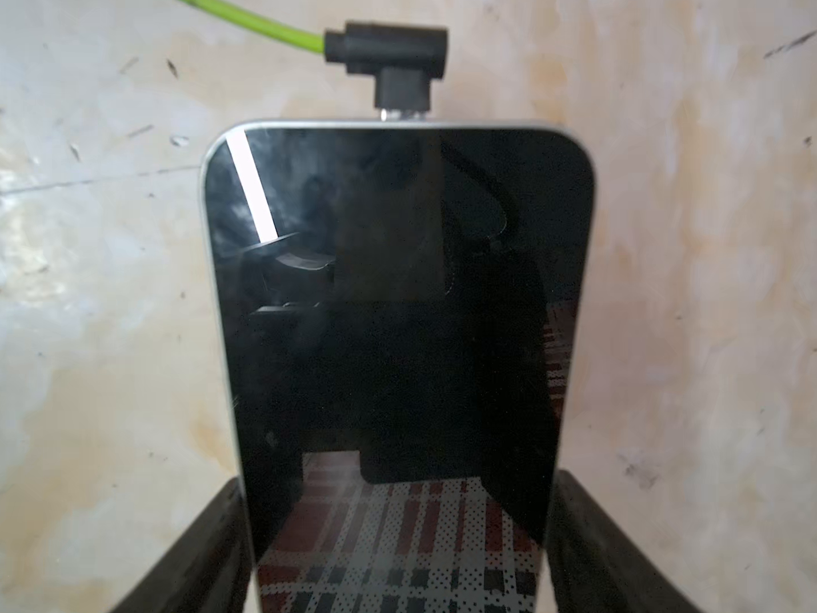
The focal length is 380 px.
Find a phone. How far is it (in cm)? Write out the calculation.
Location: (399, 240)
Opposite edges: (228, 379), (566, 379)
Size in the image = 566 - 228 = 338 px
True size ~ 6.9 cm
Distance from the camera = focal length * true size / size in the image = 380 * 6.9 / 338 = 7.8 cm
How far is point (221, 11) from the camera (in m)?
0.089
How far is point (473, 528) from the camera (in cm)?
8.6
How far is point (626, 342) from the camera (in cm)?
14.7
